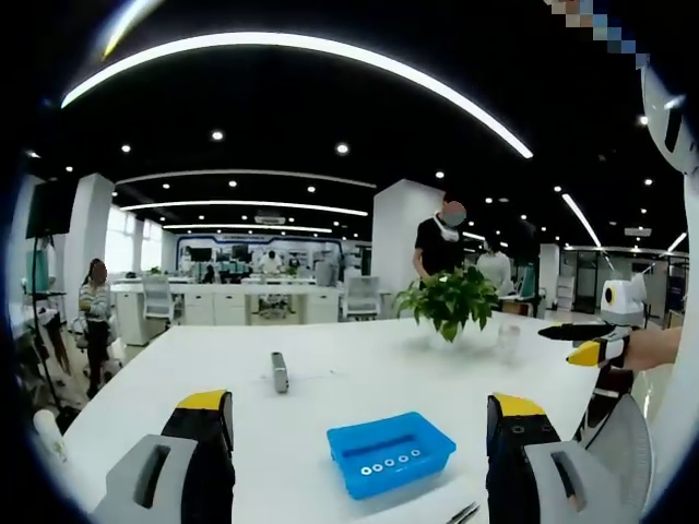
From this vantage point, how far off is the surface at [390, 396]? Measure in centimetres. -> Looks like 50.4 centimetres.
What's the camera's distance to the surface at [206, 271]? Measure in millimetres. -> It's 4622 millimetres away.
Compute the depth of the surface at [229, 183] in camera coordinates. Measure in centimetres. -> Roughly 346.8 centimetres from the viewpoint.
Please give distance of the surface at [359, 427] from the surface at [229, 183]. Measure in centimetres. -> Around 452.0 centimetres, point to point.
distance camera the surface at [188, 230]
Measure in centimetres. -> It's about 484.7 centimetres away.
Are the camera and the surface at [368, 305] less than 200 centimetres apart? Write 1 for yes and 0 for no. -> 0
